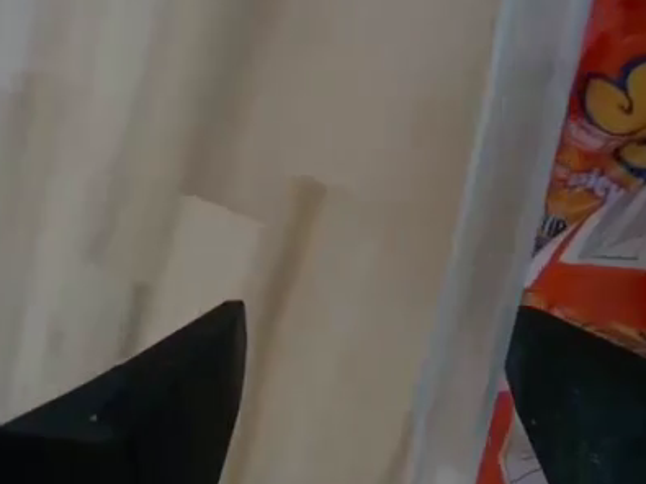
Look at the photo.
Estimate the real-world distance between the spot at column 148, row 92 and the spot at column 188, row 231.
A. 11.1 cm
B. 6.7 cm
B
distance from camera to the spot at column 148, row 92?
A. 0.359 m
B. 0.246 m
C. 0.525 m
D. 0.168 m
B
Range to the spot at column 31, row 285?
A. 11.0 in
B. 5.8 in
A
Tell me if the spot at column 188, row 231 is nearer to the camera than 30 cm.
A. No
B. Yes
B
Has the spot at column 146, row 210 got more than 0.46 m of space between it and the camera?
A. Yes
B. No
B
